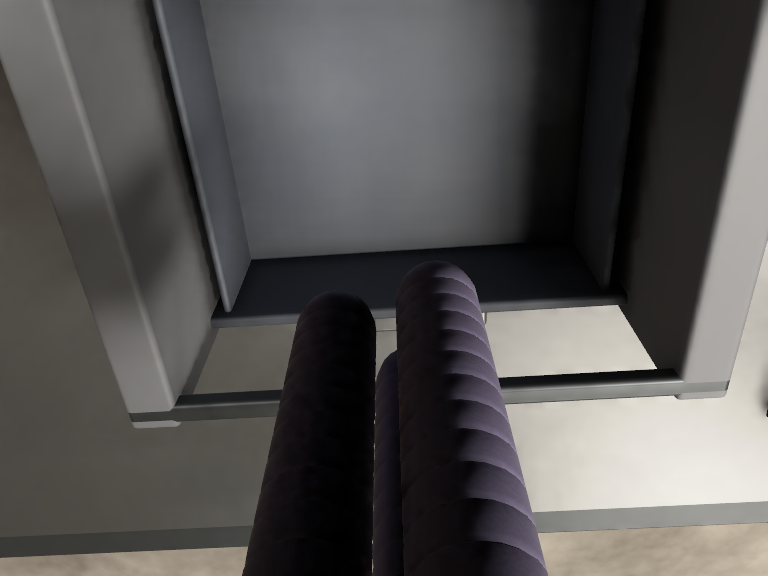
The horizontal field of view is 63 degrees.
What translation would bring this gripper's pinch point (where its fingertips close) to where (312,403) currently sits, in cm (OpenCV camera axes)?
(-1.4, 1.2, -4.1)

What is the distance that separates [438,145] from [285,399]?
0.181 metres

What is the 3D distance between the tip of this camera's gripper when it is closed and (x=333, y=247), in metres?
0.152

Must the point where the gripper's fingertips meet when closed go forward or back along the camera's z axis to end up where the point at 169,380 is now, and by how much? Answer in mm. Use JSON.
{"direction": "forward", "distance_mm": 63}

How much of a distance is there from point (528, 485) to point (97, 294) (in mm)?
295

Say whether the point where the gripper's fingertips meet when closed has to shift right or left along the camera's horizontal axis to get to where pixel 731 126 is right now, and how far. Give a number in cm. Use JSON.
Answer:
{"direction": "right", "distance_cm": 8.8}

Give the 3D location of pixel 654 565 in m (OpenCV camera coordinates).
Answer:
(0.765, 0.785, 1.758)

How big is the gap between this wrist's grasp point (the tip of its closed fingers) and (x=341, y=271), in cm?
13.8

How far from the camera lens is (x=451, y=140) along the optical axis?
26.3 cm

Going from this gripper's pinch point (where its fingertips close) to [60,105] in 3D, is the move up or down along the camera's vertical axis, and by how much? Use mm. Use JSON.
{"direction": "up", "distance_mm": 53}

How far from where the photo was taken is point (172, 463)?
1.243 feet

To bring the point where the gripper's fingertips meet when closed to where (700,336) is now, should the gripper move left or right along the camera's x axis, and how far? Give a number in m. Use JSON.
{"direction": "right", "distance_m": 0.096}

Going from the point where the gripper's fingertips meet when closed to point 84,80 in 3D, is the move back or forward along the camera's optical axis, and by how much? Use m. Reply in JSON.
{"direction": "forward", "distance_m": 0.019}

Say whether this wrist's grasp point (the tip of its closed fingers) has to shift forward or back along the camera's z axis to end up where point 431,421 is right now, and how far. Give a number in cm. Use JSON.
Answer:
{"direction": "back", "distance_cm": 5.4}

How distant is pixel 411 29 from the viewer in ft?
0.791

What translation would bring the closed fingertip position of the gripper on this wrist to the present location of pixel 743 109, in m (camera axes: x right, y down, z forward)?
(0.089, -0.052, 0.017)

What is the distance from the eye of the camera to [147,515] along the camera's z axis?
402 mm

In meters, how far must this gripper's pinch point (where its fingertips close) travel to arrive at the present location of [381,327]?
0.126

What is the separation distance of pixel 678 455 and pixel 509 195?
0.213m

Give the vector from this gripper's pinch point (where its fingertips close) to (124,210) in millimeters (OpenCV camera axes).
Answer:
(-77, -29, 37)
